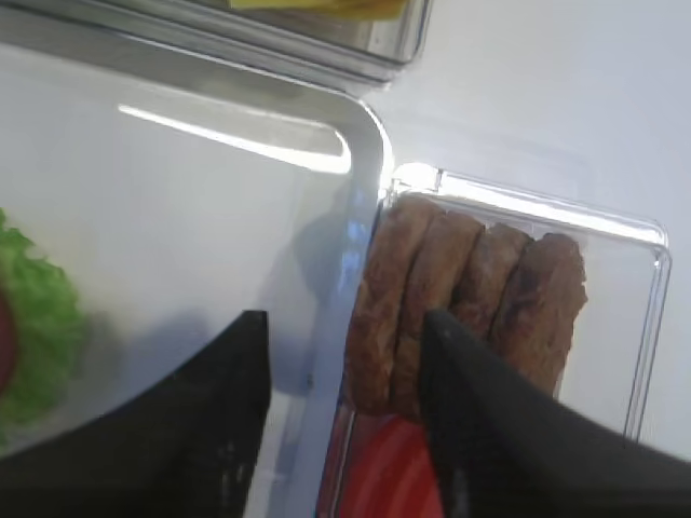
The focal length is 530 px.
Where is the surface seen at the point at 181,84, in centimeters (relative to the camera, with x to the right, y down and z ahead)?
(-7.5, -7.1, 23.8)

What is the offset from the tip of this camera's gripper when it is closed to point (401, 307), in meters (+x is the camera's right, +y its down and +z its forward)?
(0.020, -0.002, 0.068)

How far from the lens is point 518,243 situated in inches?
8.64

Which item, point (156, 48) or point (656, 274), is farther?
point (656, 274)

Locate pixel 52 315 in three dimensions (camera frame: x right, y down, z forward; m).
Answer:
(-0.116, 0.029, 0.209)

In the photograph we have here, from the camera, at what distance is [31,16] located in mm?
206

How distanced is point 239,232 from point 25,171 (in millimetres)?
91

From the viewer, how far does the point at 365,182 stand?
244mm

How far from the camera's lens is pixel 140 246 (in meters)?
0.234

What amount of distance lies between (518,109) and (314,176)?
0.116 meters

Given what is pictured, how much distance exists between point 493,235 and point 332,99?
0.094 meters

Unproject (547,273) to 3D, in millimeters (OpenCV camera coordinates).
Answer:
(81, 13, 214)

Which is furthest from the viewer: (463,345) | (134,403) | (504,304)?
(504,304)

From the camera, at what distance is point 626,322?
11.59 inches

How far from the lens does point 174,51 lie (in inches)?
8.47

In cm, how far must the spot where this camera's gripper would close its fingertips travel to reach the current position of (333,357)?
13.0

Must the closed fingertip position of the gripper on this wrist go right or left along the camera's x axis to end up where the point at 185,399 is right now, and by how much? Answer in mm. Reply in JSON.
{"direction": "left", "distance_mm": 24}

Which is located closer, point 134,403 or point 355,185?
point 134,403

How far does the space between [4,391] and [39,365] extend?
0.58 inches

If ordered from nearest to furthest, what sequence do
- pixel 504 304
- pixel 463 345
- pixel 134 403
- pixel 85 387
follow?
pixel 134 403 < pixel 463 345 < pixel 504 304 < pixel 85 387

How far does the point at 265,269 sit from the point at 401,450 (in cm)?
9.9

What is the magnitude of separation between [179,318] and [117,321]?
0.026 metres

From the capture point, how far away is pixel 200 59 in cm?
21.9

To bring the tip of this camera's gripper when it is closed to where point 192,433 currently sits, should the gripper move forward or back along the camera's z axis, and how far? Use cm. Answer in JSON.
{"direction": "back", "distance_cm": 5.5}

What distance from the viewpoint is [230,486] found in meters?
0.088

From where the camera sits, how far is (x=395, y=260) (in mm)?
191

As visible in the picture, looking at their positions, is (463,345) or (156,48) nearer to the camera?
(463,345)
